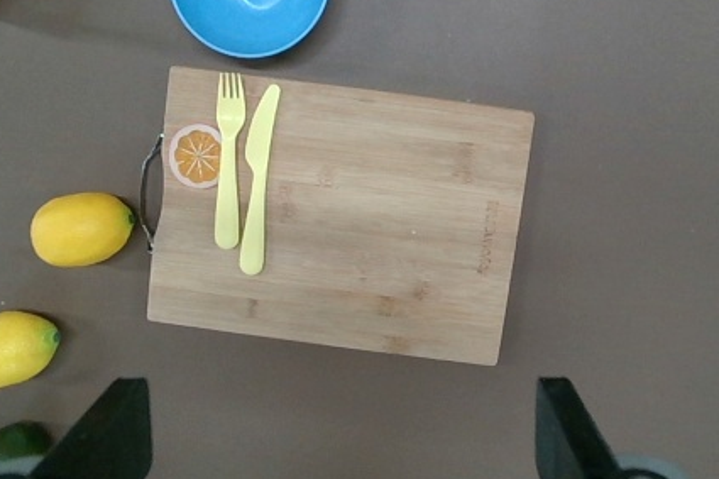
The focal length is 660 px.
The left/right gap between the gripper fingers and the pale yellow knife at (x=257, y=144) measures 104 mm left.
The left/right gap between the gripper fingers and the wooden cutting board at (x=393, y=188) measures 16 mm right.
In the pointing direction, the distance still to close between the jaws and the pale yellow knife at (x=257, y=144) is 424 mm.
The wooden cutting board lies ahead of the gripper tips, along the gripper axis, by 424 mm.
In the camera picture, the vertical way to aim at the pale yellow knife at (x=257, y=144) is up.
